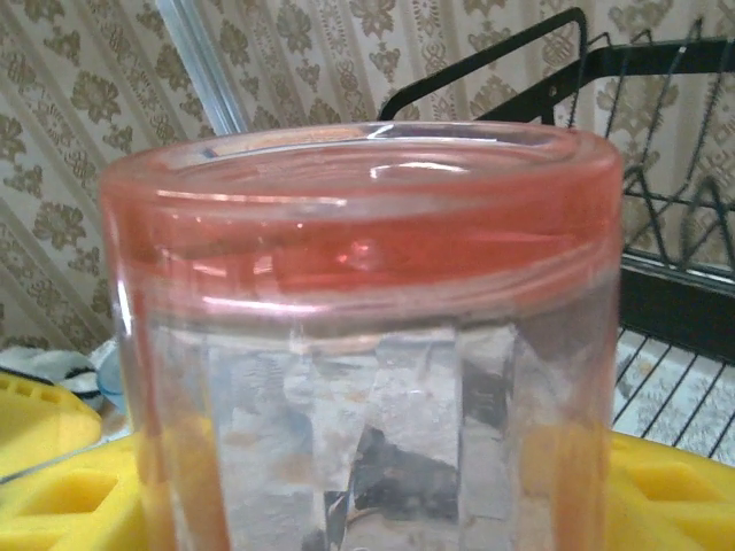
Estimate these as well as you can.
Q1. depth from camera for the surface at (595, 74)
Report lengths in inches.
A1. Around 10.7 in.

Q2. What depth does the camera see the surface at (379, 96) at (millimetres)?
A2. It's about 603 mm away.

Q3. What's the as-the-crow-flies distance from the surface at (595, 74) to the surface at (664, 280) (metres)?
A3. Around 0.163 m.

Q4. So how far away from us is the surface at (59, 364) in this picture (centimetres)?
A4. I'd estimate 47.3 cm.

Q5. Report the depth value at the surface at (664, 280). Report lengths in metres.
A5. It's 0.331 m away.

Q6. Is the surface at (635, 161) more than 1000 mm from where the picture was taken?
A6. no

